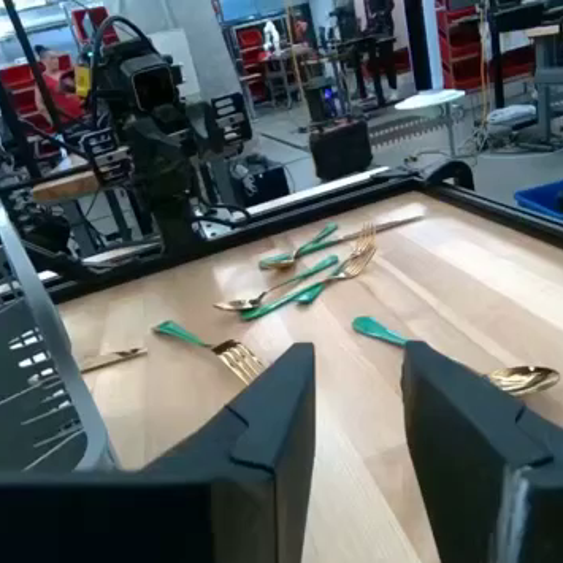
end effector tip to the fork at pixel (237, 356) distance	35.6 cm
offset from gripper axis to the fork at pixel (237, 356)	left: 7.5 cm / down: 16.3 cm
